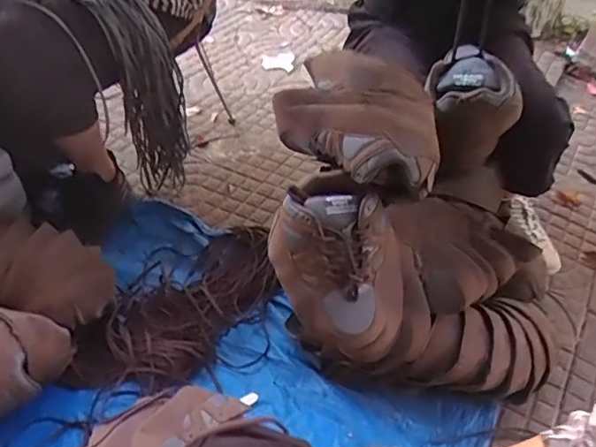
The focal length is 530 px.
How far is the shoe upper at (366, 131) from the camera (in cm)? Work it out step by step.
Endpoints: (273, 97), (440, 153)
True size: about 22.2 cm
Size in pixels = sqrt((440 - 273)^2 + (153 - 97)^2) = 176 px
Distance = focal length * true size / size in pixels = 530 * 22.2 / 176 = 66.9 cm
